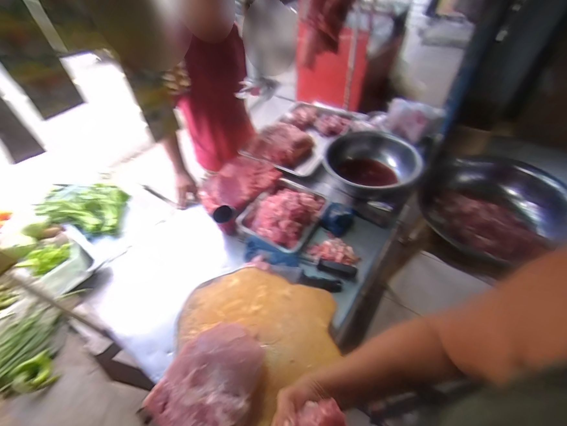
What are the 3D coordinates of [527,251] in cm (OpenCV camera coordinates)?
(98.5, 15.6, 103.2)

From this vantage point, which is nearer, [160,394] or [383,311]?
[160,394]

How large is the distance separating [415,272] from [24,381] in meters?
1.601

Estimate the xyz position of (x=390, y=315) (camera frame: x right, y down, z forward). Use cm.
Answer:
(56.4, 53.8, 134.5)

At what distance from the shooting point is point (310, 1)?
931 millimetres

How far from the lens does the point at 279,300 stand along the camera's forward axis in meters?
0.672

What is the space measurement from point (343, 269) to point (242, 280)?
0.312m

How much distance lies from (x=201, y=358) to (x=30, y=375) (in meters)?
0.371

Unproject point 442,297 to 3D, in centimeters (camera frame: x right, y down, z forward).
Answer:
(86.7, 46.2, 139.4)

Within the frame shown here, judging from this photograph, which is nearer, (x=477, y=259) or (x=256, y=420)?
(x=256, y=420)

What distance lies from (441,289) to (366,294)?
0.405 metres

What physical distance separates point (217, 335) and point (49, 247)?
2.513 feet

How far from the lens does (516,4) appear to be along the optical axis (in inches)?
51.52

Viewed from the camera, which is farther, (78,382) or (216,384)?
(78,382)

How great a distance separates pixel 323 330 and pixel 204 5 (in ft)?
3.405

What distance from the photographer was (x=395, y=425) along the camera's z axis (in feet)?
1.730

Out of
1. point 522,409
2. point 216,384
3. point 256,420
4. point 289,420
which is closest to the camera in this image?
point 522,409

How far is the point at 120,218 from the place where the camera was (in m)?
1.009

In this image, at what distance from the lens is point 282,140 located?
1.223 metres

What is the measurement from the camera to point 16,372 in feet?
1.673

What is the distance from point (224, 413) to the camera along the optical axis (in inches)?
16.34

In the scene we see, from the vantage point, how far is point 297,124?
1.345m

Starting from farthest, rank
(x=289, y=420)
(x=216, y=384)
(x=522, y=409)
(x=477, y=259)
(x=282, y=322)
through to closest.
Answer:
1. (x=477, y=259)
2. (x=282, y=322)
3. (x=216, y=384)
4. (x=289, y=420)
5. (x=522, y=409)
